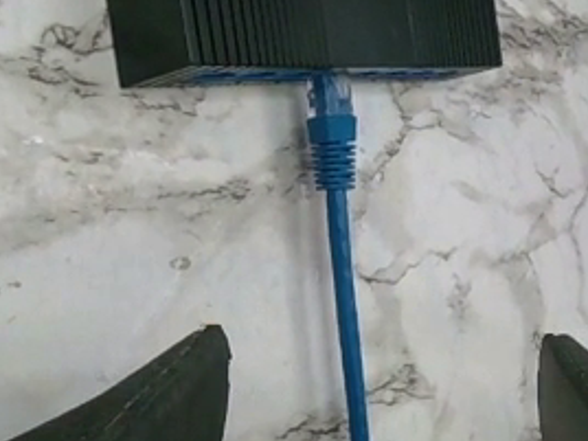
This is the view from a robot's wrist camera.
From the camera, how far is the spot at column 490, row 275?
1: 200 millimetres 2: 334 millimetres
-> 2: 334 millimetres
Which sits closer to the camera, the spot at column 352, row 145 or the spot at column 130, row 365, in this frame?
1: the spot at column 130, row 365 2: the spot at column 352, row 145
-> 1: the spot at column 130, row 365
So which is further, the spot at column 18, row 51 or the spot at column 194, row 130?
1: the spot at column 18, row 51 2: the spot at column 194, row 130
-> 2: the spot at column 194, row 130
